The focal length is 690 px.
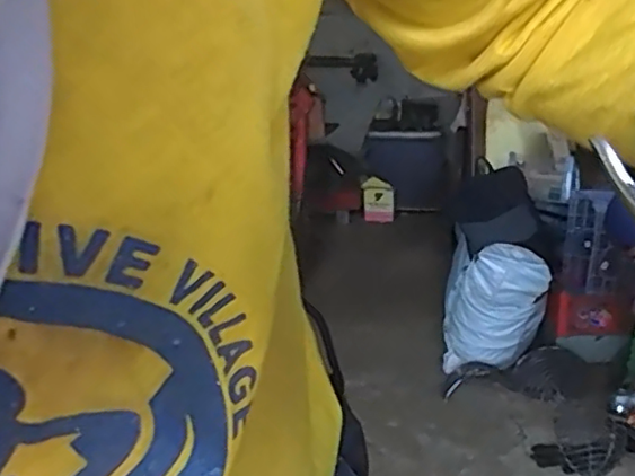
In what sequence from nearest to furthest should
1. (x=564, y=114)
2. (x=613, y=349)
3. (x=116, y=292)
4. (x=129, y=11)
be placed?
(x=129, y=11) → (x=116, y=292) → (x=564, y=114) → (x=613, y=349)

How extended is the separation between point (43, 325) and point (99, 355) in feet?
0.061

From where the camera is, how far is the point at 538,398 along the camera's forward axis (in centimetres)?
206.5

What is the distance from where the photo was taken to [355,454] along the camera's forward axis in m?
0.496

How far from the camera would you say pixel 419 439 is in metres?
1.929

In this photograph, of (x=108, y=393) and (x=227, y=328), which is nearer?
(x=108, y=393)

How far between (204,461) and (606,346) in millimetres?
2235

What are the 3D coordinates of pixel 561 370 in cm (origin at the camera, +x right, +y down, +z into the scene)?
(78.6, 42.9, 212.4)

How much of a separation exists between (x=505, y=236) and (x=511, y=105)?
7.272 feet

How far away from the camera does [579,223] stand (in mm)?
2431

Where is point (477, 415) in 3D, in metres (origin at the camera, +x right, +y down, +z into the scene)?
(0.490, 0.545, 2.044)

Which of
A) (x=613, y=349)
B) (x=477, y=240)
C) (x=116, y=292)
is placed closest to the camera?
(x=116, y=292)

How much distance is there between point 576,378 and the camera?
6.875 ft

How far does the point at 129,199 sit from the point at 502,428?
6.446 ft

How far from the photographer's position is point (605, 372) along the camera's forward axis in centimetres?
218.2

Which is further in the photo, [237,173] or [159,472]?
[159,472]

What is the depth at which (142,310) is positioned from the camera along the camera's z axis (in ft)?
0.667

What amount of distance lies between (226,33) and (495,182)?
2.498m

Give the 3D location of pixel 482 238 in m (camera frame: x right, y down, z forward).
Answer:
(0.599, 0.002, 2.439)

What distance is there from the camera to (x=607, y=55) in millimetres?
255

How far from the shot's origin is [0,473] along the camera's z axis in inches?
8.50

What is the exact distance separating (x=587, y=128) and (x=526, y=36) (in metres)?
0.048

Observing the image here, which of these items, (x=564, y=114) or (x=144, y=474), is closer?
(x=144, y=474)
